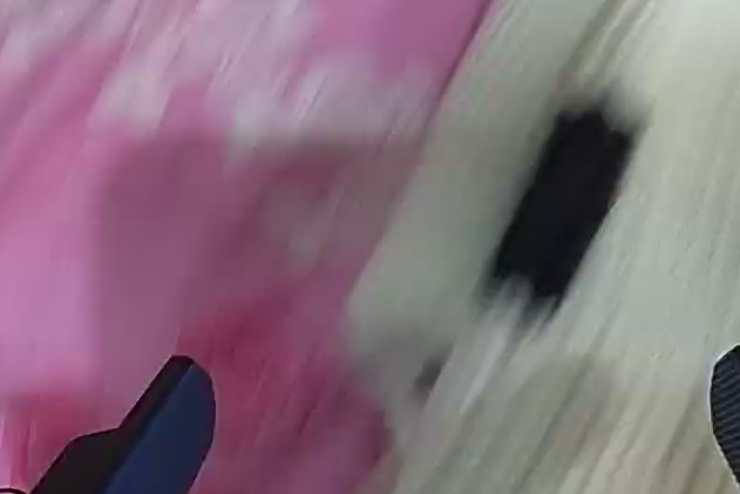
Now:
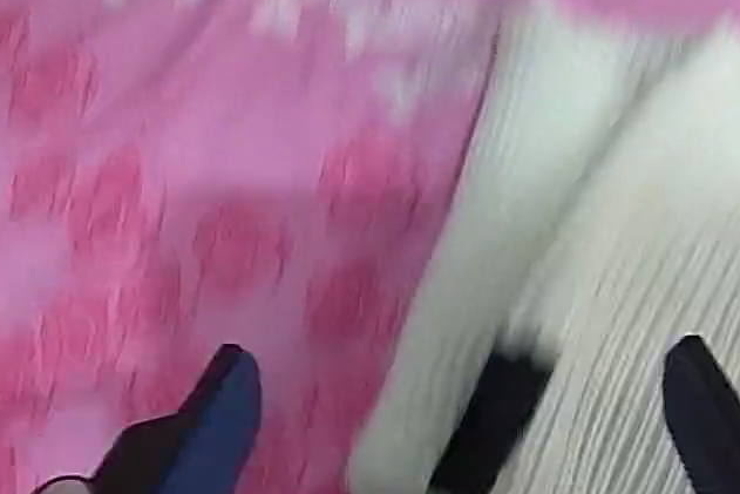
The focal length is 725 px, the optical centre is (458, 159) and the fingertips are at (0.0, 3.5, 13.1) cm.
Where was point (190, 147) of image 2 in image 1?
[0, 289]
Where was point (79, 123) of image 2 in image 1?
out of view
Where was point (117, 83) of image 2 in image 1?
out of view
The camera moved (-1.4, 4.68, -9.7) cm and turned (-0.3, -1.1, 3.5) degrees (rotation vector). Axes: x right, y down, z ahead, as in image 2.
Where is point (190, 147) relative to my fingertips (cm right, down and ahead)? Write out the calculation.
In image 1: (0, 289)
Lens distortion: too large to triangulate
Estimated depth ≈ 25.9 cm
Right of the camera ≈ -10.1 cm
Down from the camera ≈ -0.5 cm
From the fingertips = (right, down, depth) − fingertips = (-10.1, -0.5, 25.9) − (0.0, 3.5, 13.1) = (-10.1, -4.0, 12.8) cm
Between the fingers? no
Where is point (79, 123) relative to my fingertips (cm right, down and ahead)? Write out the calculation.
In image 1: out of view, so can't triangulate
Estimated depth ≈ 25.4 cm
Right of the camera ≈ -14.8 cm
Down from the camera ≈ -1.4 cm
From the fingertips = (right, down, depth) − fingertips = (-14.8, -1.4, 25.4) − (0.0, 3.5, 13.1) = (-14.8, -4.9, 12.3) cm
Between the fingers? no
